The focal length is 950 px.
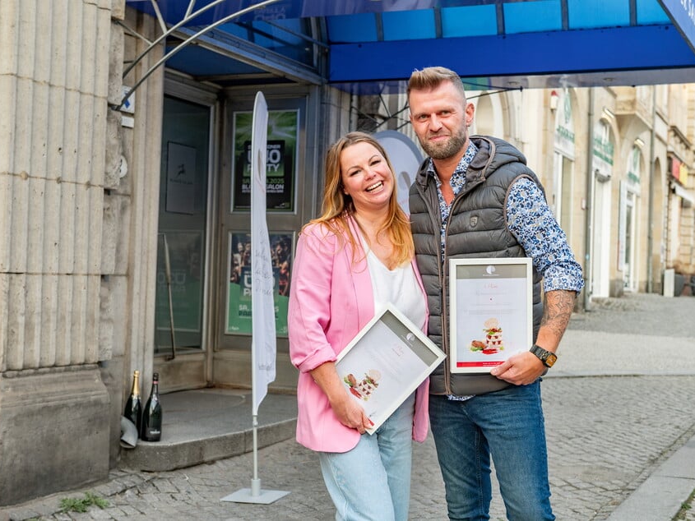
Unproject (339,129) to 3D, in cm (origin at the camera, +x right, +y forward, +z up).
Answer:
(-8, 875, 121)

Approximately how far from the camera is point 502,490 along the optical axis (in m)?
3.25

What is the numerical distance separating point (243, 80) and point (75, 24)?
326 cm

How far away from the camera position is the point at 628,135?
26711 millimetres

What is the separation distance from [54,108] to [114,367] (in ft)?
5.66

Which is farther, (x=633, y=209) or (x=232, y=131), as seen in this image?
(x=633, y=209)

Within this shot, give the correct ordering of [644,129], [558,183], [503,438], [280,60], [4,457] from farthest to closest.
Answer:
[644,129]
[558,183]
[280,60]
[4,457]
[503,438]

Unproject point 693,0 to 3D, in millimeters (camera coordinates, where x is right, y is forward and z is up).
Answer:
(2472, 6772, 1859)

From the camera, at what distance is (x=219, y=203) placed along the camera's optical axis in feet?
29.3

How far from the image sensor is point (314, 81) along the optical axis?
839 cm

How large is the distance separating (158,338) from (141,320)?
200cm

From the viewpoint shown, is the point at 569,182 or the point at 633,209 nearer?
the point at 569,182

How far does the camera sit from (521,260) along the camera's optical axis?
10.2 ft

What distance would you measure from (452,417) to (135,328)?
3.59 meters

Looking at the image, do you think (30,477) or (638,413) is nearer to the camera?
(30,477)

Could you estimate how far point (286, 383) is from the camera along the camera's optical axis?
8652mm

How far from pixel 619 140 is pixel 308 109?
1995 centimetres

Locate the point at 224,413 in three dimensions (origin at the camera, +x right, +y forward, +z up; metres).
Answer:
(-0.96, 7.37, -1.19)

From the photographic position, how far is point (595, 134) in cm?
2393

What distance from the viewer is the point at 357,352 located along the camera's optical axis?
310 cm

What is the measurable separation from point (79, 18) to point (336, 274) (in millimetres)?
3143

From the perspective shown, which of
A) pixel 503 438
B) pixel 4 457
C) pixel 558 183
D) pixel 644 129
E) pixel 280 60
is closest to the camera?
pixel 503 438

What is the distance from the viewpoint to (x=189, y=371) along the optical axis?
8.71 meters
